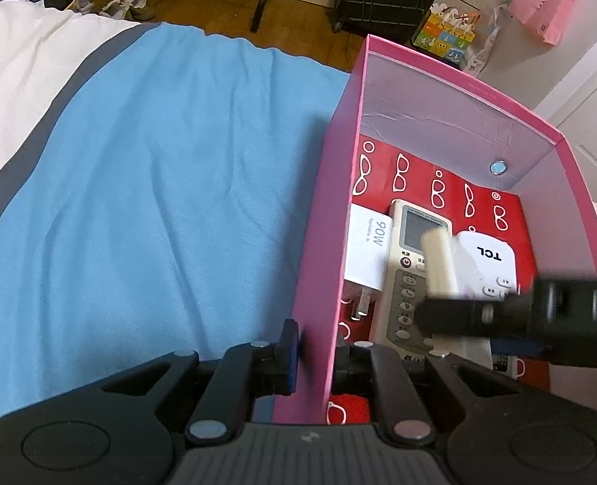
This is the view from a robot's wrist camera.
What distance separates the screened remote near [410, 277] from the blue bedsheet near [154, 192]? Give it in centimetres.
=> 18 cm
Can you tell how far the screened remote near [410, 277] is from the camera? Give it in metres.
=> 0.21 m
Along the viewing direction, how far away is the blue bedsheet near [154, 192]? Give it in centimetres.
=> 23 cm
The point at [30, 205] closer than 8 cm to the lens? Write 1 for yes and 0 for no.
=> 0
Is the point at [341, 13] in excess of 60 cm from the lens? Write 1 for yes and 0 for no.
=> 1
